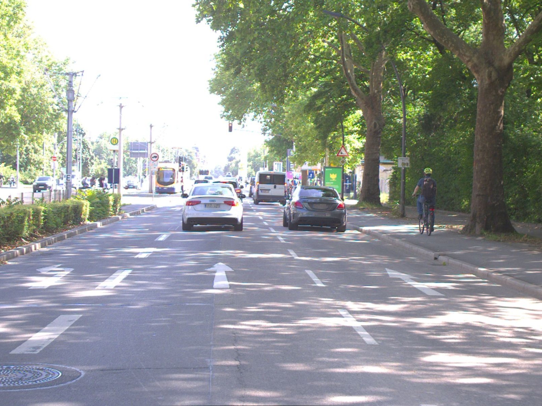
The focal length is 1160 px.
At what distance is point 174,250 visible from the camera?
77.1 feet

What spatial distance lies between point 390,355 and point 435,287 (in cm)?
695

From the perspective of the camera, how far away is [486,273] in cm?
2024

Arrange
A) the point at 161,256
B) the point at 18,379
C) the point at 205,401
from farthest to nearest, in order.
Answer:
the point at 161,256
the point at 18,379
the point at 205,401

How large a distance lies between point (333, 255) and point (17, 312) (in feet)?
36.7

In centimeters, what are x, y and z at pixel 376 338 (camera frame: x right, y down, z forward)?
(102, 130, 1125)

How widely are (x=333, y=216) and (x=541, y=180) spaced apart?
803 cm

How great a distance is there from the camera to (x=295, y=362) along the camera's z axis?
950 centimetres

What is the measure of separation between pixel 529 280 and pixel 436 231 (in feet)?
45.9

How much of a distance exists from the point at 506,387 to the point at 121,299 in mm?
6500

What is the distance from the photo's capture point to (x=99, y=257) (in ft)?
70.7

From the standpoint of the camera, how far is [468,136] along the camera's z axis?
47.8 metres

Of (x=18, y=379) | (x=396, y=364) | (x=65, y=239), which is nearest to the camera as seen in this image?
(x=18, y=379)

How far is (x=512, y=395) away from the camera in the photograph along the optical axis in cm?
851

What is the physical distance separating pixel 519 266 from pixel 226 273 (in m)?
5.45

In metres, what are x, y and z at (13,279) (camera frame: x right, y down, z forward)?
(-3.77, 1.13, 16.96)

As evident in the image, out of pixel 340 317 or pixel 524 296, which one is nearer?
pixel 340 317

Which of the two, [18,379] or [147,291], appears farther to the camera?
[147,291]

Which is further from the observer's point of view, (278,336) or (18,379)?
(278,336)

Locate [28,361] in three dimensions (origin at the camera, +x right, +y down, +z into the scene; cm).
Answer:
(-196, 127, 934)

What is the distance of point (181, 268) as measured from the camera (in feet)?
62.0

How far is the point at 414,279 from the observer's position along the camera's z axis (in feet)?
60.0

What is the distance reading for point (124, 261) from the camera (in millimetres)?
20509
